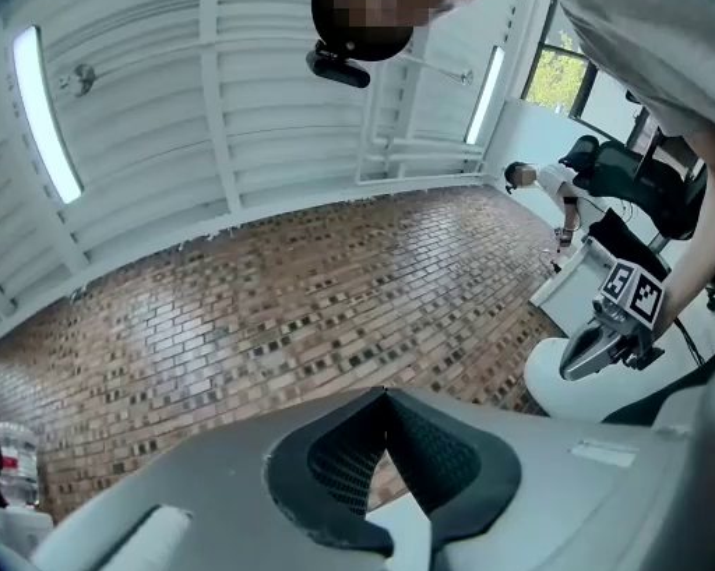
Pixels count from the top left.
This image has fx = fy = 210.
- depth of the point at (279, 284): 48.1 in.
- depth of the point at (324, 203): 72.9 in.
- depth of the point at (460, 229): 68.8 in.
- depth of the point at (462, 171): 104.3 in.
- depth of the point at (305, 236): 59.8 in.
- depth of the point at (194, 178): 58.3 in.
